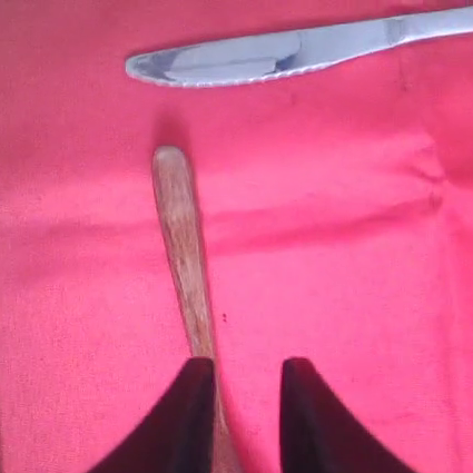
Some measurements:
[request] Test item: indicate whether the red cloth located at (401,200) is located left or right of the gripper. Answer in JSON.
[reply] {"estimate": "right"}
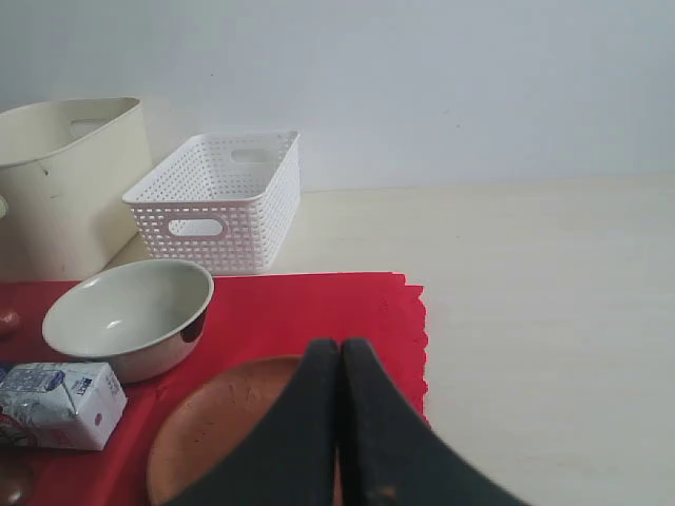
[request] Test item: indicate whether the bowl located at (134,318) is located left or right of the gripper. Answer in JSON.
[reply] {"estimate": "left"}
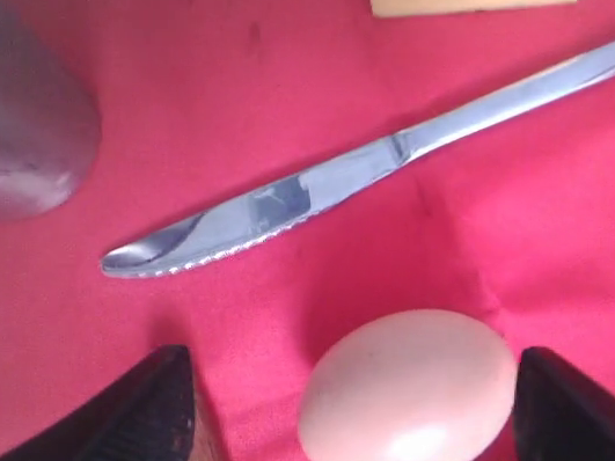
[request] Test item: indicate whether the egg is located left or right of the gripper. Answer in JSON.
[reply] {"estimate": "right"}
